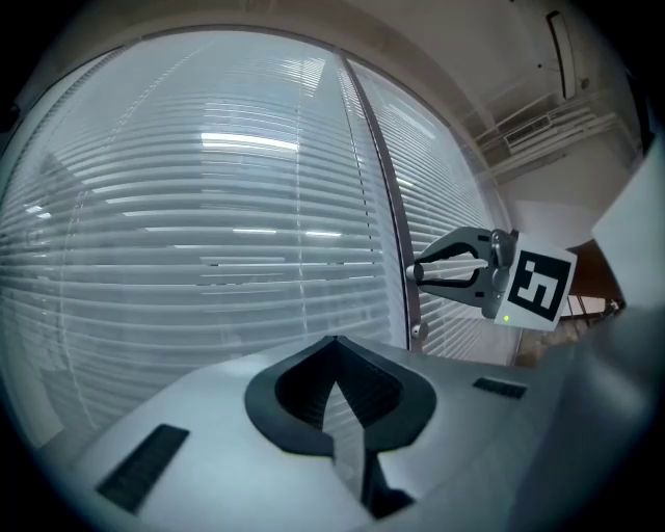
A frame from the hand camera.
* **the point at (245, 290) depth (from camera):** 16.3 centimetres
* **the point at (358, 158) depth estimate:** 27.5 centimetres
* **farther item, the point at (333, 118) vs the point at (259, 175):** the point at (333, 118)
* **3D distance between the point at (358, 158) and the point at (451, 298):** 29.6 centimetres
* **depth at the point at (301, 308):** 18.9 centimetres
